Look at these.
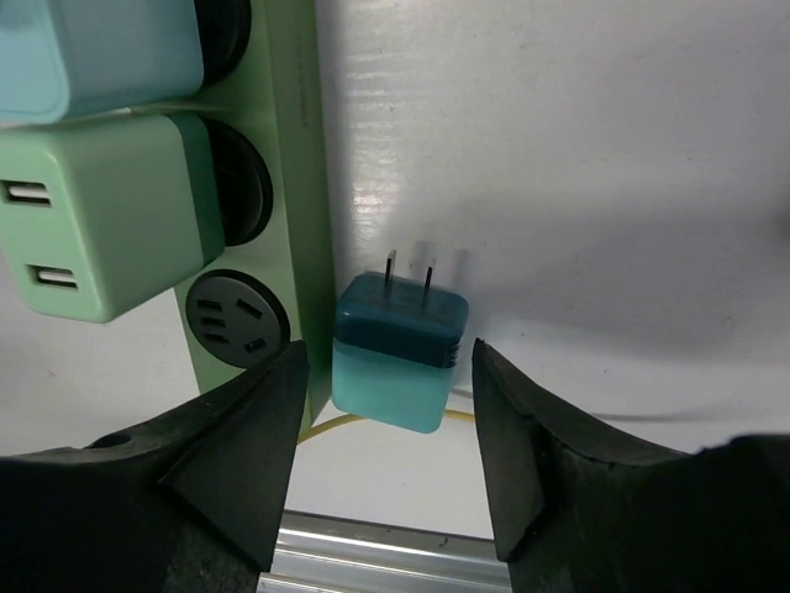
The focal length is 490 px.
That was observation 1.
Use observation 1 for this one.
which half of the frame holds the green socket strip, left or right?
Left.
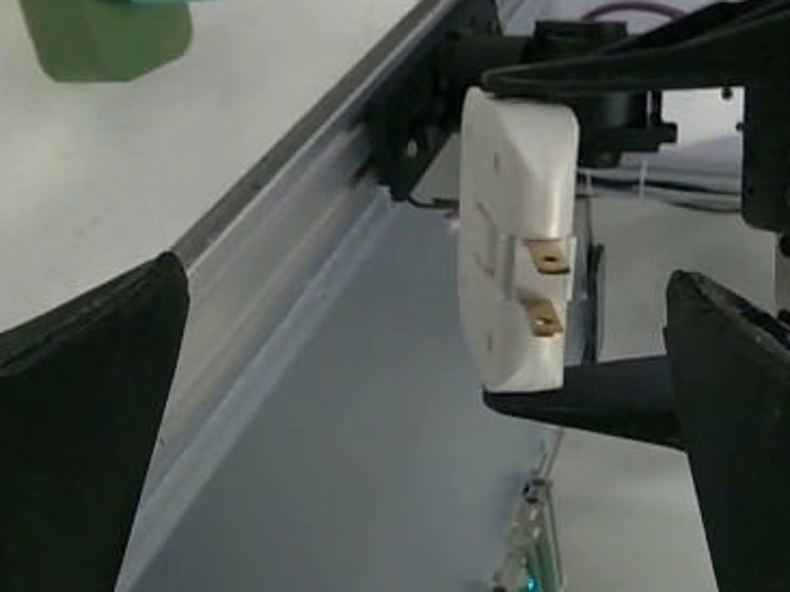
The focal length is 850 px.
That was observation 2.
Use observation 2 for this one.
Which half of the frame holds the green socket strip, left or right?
Left.
